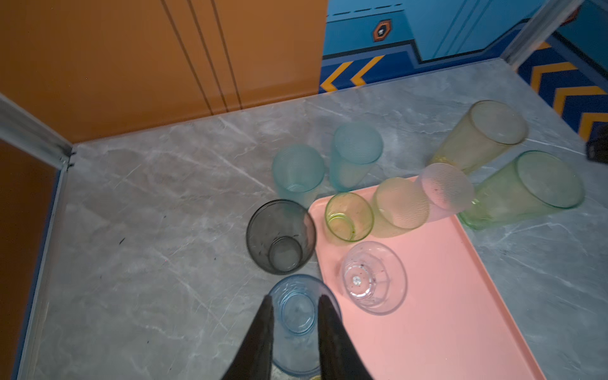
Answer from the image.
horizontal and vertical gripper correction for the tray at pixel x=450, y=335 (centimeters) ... right 23.5; down 25.0
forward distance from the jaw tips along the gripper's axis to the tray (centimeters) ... 13.1
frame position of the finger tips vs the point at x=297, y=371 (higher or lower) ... higher
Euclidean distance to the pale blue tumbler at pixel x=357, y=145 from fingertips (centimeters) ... 27.8
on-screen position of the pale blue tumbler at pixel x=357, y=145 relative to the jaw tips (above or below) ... above
